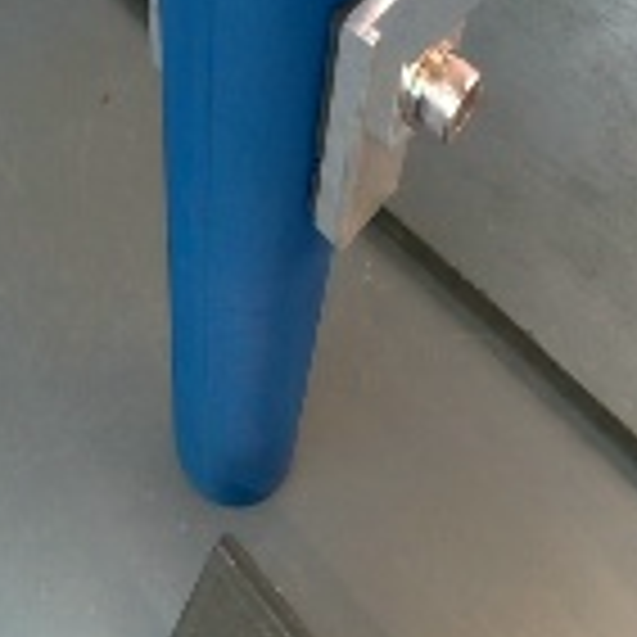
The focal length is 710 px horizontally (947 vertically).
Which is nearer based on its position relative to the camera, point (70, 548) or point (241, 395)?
point (241, 395)

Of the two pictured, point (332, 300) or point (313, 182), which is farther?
point (332, 300)

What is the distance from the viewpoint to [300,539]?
0.739 feet

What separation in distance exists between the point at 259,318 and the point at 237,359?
0.045ft

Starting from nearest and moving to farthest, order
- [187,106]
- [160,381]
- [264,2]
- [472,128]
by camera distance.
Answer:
[264,2], [187,106], [160,381], [472,128]

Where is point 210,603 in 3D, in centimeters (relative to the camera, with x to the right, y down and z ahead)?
(-2.8, 5.4, 18.2)

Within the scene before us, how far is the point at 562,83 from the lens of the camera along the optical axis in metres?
0.251

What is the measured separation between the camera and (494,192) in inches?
10.21

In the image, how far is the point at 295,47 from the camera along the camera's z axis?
122mm

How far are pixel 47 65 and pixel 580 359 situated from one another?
232mm

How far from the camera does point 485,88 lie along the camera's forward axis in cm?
26.0

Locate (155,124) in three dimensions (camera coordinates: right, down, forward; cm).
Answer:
(-6.9, -6.2, 29.2)

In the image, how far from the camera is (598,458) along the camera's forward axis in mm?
254

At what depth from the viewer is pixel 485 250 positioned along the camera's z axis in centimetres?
26.1

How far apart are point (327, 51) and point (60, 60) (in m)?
0.216

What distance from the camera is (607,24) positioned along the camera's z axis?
246 mm

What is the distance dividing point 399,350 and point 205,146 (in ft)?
0.446

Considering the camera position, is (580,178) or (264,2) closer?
(264,2)

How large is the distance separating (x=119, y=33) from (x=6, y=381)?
0.467 ft

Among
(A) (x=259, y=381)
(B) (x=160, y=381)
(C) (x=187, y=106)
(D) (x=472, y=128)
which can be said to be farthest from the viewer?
(D) (x=472, y=128)

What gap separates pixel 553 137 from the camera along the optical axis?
0.828 ft

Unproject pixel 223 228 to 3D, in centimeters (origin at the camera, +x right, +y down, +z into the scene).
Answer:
(-2.0, -1.5, 15.0)
